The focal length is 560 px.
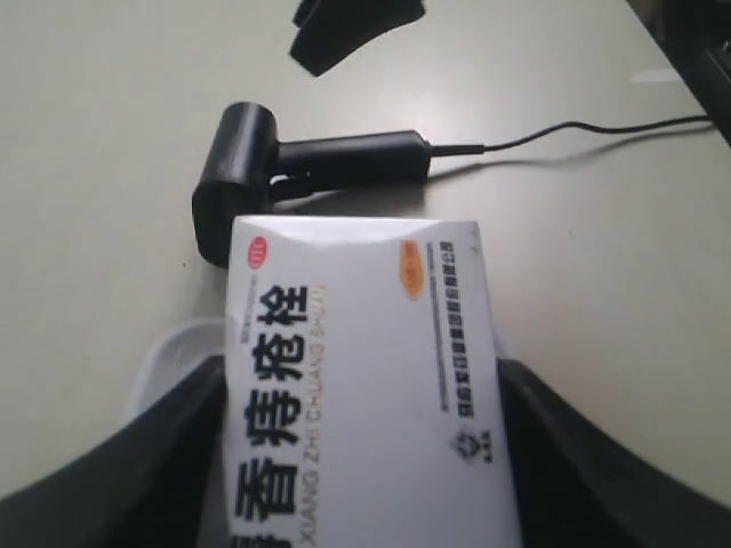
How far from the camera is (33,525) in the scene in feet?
0.202

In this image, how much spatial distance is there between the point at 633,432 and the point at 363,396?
0.728ft

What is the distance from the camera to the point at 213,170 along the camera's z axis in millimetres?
317

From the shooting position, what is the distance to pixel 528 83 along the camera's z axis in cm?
48.9

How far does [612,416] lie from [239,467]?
0.234 metres

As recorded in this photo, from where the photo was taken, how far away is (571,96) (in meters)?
0.473

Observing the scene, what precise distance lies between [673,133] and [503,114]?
0.127m

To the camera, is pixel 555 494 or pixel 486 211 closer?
pixel 555 494

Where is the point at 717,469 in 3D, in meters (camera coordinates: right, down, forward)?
(0.160, 0.100, 0.255)

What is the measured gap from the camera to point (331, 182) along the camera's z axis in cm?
37.6

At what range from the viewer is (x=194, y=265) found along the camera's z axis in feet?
1.156

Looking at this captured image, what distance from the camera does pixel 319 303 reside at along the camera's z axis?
10.7 cm

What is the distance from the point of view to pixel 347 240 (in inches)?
4.48

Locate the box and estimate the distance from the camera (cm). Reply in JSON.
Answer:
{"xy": [359, 378], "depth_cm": 10.0}

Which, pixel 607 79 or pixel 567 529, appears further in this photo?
pixel 607 79

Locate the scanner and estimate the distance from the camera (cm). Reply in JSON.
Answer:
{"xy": [307, 160], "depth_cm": 36.7}

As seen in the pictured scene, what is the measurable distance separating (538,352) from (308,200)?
0.183 meters

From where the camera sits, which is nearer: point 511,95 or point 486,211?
point 486,211

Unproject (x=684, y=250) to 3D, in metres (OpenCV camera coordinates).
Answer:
(0.197, 0.001, 0.349)
